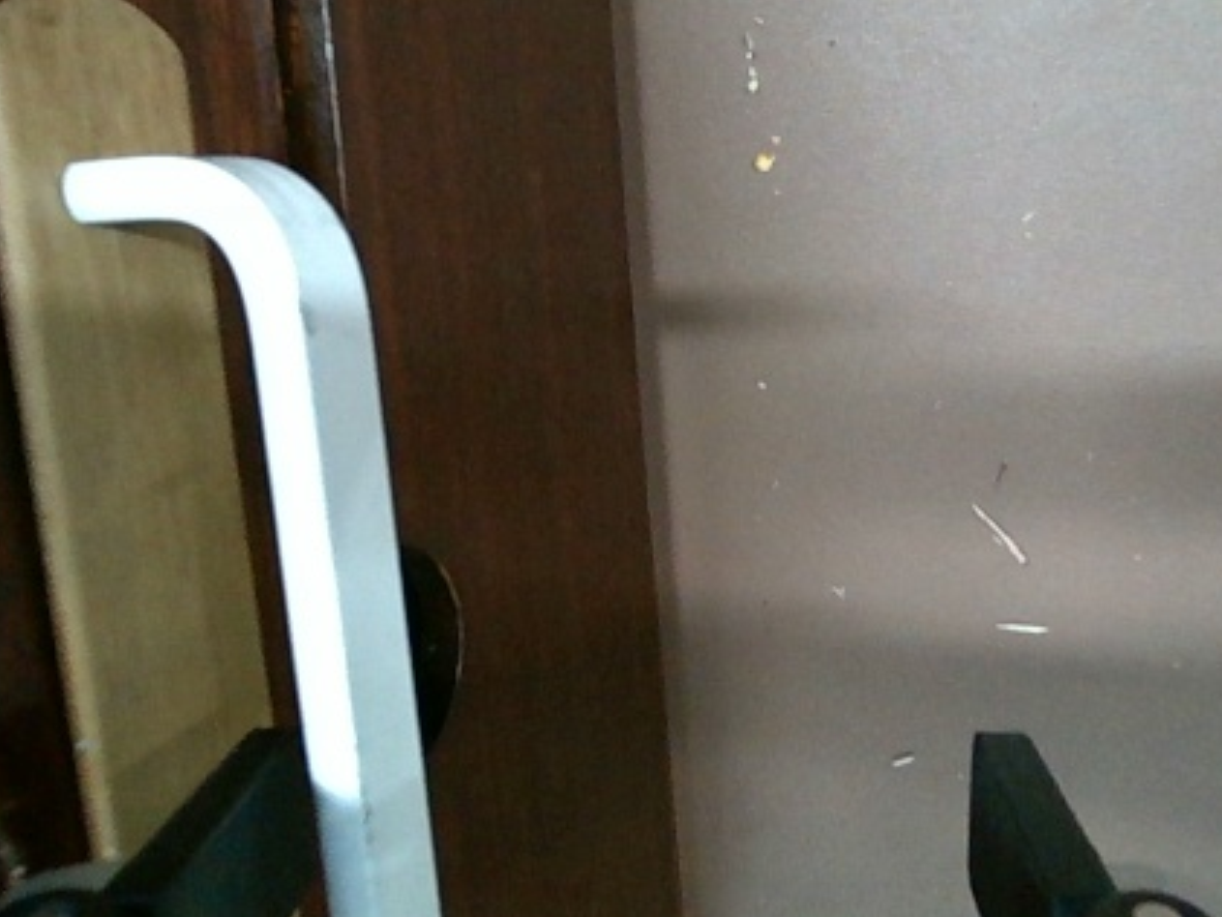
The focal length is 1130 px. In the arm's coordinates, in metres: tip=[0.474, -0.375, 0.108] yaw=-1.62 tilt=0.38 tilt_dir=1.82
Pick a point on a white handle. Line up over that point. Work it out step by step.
White handle: at (283, 236)
Going straight down, the gripper lands at: (844, 503)
Offset right in the image ≈ -0.026 m
Offset up in the image ≈ 0.081 m
Image right, in the arm's axes = (cos(yaw), sin(yaw)) = (cos(-1.62), sin(-1.62)) = (-0.049, -0.999)
Image up, in the arm's axes = (-sin(yaw), cos(yaw)) = (0.999, -0.049)
Move = offset right * image right + offset up * image up = -0.026 * (-0.049, -0.999) + 0.081 * (0.999, -0.049) = (0.082, 0.022) m
Goal = tip + move = (0.474, -0.375) + (0.082, 0.022) = (0.556, -0.353) m
Distance to move = sqrt(0.082^2 + 0.022^2) = 0.085 m
Already lined up (within 0.02 m)? 0.085 >= 0.02, so no
